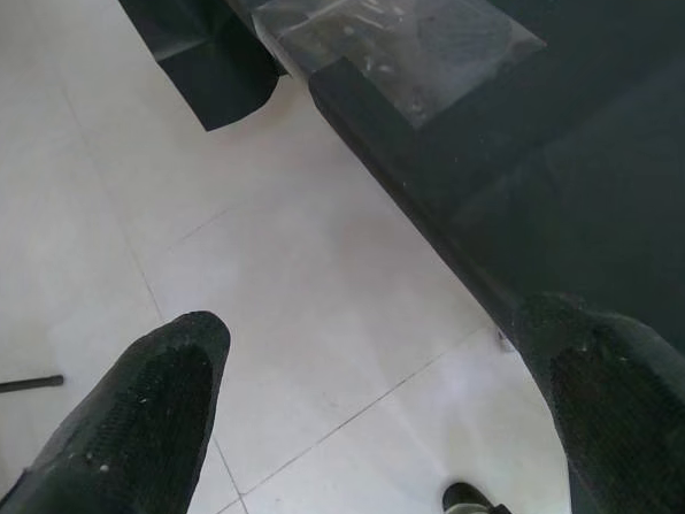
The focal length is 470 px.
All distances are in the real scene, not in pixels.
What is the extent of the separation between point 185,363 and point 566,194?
0.187 metres

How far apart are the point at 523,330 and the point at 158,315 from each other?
92.8cm

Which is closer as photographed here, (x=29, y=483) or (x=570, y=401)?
(x=29, y=483)

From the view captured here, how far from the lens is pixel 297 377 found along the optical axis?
0.836 meters

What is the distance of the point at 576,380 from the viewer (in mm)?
80

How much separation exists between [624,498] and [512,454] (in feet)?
2.398

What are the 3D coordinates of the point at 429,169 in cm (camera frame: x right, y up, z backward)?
(4.4, 4.4, -23.6)

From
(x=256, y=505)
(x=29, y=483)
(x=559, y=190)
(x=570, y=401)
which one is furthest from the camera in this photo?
(x=256, y=505)

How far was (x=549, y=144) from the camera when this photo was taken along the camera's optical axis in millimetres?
220

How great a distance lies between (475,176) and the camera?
0.227m

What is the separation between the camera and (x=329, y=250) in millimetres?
902

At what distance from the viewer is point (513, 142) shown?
0.743 ft

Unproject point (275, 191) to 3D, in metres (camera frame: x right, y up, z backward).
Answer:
(-0.139, 0.136, -0.972)

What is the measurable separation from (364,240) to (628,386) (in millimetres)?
825

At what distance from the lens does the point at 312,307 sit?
0.874m

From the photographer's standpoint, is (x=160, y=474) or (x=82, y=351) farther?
(x=82, y=351)

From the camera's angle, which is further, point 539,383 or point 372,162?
point 372,162

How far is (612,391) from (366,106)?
0.221 meters

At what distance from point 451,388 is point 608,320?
0.733m

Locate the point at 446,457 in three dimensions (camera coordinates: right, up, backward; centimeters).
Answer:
(16.4, -31.5, -73.6)

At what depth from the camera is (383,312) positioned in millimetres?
839

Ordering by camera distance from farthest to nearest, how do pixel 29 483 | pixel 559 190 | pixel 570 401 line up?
1. pixel 559 190
2. pixel 570 401
3. pixel 29 483

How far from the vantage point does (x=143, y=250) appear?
99.2 cm
